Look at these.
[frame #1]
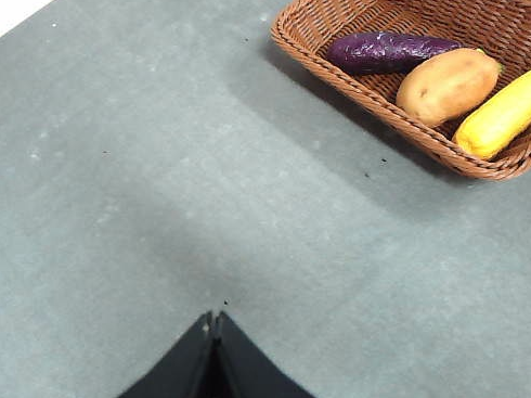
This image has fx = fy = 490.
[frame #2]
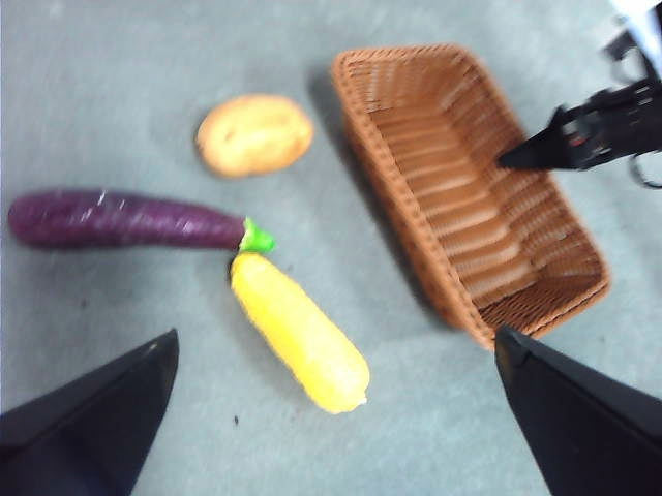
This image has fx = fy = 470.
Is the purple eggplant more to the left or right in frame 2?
Left
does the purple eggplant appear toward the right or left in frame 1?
Right
